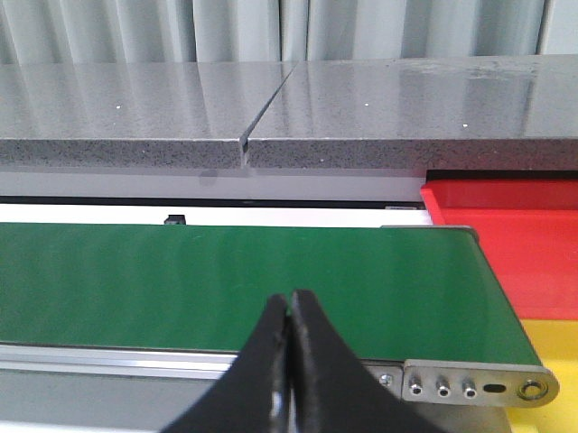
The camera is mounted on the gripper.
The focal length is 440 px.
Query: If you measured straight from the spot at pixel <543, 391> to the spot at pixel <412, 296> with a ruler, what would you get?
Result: 8.8 centimetres
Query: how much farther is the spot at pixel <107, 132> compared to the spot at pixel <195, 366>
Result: 31.6 centimetres
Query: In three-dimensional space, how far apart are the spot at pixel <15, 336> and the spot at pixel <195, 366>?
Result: 11.8 centimetres
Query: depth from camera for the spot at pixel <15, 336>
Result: 28.2 centimetres
